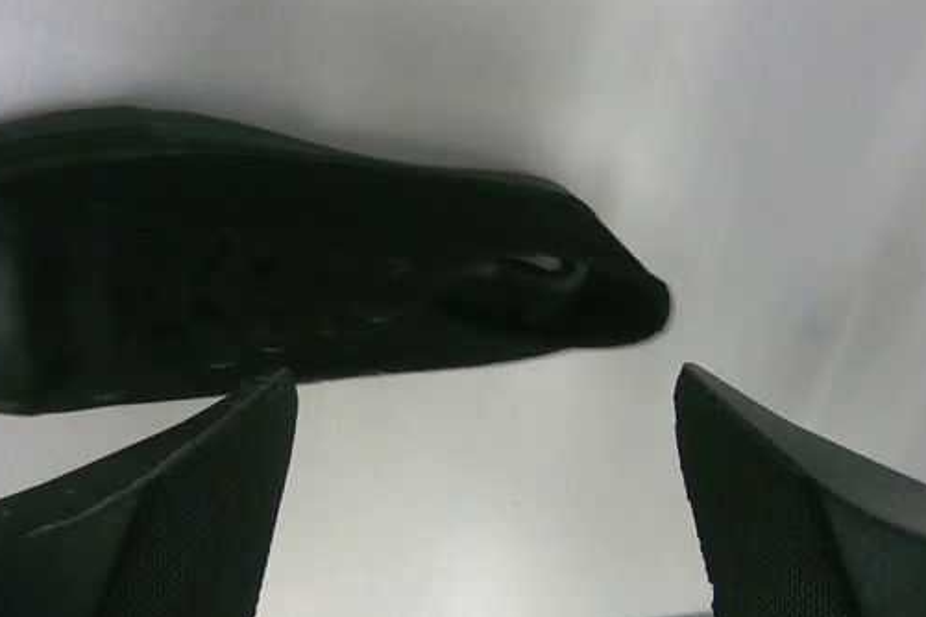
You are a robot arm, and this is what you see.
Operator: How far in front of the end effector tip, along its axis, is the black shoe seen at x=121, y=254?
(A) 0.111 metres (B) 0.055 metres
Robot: (B) 0.055 metres
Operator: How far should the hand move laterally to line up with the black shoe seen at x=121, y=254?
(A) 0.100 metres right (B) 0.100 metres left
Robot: (B) 0.100 metres left
